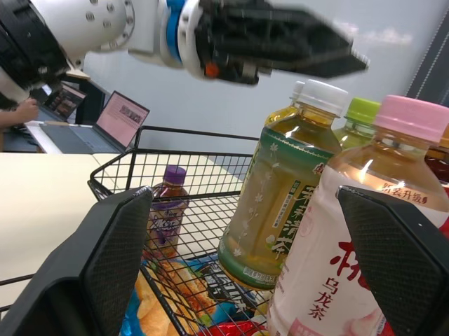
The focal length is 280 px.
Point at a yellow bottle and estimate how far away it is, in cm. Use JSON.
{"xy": [298, 143], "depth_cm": 16.9}
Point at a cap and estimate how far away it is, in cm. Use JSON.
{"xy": [415, 118], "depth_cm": 12.2}
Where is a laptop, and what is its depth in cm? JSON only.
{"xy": [122, 117], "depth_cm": 117.2}
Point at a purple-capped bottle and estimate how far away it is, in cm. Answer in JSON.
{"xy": [165, 213], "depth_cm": 37.1}
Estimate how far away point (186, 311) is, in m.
0.258
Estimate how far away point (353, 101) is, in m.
0.206
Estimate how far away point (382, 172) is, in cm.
13.1
